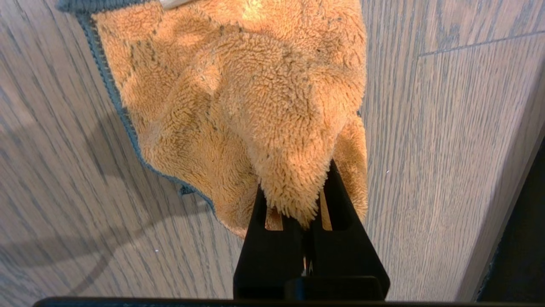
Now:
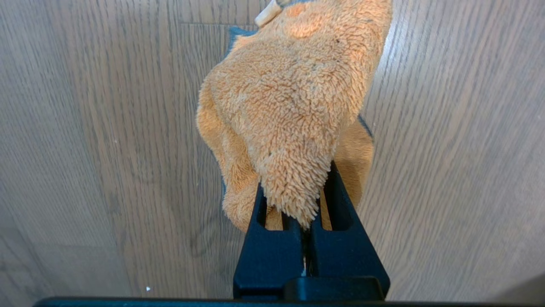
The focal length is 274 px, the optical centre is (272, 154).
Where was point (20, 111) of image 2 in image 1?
out of view
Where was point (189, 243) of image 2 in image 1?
out of view
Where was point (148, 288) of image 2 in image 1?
out of view
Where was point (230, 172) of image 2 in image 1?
moved
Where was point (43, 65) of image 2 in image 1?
out of view
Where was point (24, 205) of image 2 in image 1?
out of view
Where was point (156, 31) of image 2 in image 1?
out of view
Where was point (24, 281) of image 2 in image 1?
out of view
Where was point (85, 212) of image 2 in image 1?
out of view
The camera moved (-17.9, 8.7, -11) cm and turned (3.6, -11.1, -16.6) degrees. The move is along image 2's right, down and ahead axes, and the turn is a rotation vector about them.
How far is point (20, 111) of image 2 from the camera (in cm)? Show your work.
In image 1: out of view, so can't triangulate
Depth by eye ≈ 30.7 cm
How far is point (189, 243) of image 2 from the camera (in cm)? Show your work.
In image 1: out of view, so can't triangulate
Depth by eye ≈ 38.0 cm
